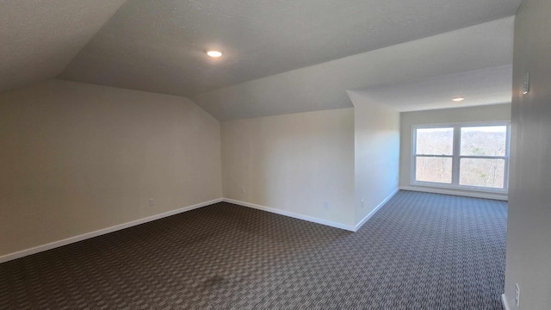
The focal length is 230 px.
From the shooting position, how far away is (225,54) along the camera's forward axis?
2381 millimetres

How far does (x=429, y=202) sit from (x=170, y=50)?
548 centimetres

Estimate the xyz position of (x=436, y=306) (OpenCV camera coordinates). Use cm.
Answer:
(135, 127, 195)

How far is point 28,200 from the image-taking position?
2990mm

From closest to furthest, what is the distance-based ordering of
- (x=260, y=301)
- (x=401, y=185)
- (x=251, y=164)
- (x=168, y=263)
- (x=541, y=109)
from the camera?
(x=541, y=109) < (x=260, y=301) < (x=168, y=263) < (x=251, y=164) < (x=401, y=185)

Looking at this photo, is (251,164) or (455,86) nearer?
(455,86)

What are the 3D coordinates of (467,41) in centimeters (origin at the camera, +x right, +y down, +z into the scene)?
(163, -96, 198)

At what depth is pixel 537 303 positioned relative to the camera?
1.25 meters

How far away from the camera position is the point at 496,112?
507 cm

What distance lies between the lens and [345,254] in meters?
2.85

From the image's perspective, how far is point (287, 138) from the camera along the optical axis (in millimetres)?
4312

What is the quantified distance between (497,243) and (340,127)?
2.52m

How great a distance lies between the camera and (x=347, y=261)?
2684 millimetres

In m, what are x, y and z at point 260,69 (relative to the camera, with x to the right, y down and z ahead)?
(-0.18, -1.05, 2.86)

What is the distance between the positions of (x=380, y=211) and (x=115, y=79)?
4890mm

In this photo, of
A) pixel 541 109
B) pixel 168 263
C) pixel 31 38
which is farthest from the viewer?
pixel 168 263

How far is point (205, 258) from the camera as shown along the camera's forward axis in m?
2.82

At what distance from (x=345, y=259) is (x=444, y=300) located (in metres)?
0.95

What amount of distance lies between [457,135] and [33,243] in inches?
318

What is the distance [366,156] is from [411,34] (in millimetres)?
2306

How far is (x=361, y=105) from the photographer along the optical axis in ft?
12.0

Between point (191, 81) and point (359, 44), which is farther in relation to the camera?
point (191, 81)

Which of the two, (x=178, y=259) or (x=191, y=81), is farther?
(x=191, y=81)
